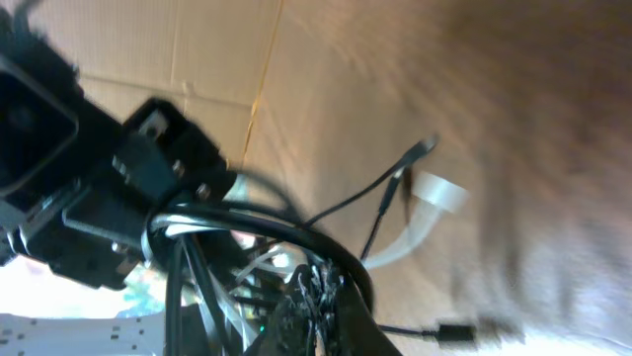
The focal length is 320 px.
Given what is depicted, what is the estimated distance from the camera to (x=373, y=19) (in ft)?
1.159

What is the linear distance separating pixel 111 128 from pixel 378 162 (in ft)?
0.749

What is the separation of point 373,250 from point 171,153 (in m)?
0.204

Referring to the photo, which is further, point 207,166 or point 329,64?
point 329,64

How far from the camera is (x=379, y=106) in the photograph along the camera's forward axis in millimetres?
324

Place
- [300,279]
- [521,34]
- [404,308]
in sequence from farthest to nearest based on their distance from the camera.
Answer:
[404,308] > [521,34] > [300,279]

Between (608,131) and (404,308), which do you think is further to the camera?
(404,308)

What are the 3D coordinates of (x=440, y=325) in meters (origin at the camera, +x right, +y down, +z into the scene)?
(0.090, 0.105, 0.224)

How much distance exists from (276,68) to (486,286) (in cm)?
64.6

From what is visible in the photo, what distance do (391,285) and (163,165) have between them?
0.211 m

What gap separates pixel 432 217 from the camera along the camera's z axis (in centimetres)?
24.4

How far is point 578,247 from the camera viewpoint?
6.05 inches

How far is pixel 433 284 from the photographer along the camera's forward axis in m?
0.234

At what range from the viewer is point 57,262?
157 millimetres

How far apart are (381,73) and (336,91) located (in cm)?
10.2

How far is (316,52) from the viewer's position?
50.2cm

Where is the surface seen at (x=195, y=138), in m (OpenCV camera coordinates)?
(-0.072, -0.023, 0.195)

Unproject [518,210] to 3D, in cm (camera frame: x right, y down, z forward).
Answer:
(11.8, 1.9, 18.2)

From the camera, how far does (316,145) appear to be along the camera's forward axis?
462 mm

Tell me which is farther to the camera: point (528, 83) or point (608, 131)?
point (528, 83)

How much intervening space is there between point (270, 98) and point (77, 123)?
2.041ft

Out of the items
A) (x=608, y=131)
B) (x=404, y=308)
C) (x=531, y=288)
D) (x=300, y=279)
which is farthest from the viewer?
(x=404, y=308)

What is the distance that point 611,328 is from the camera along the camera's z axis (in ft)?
0.458
